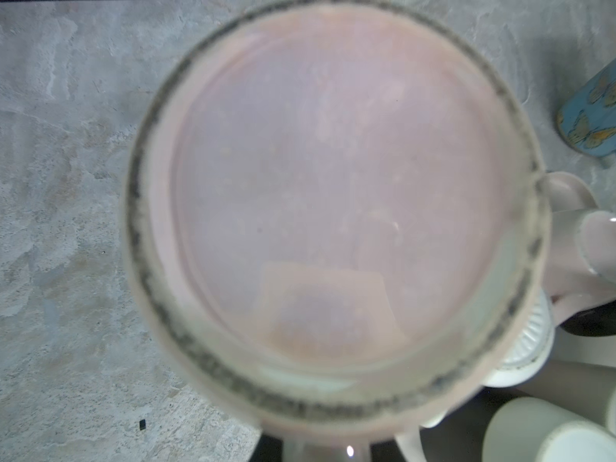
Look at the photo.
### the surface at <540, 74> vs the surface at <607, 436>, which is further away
It would be the surface at <540, 74>.

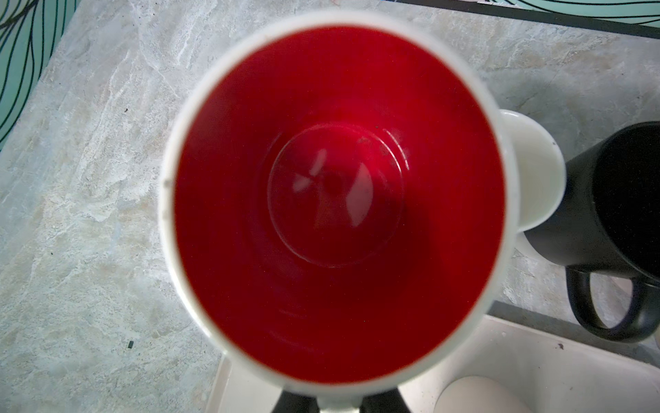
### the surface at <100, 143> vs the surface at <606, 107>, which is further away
It would be the surface at <100, 143>.

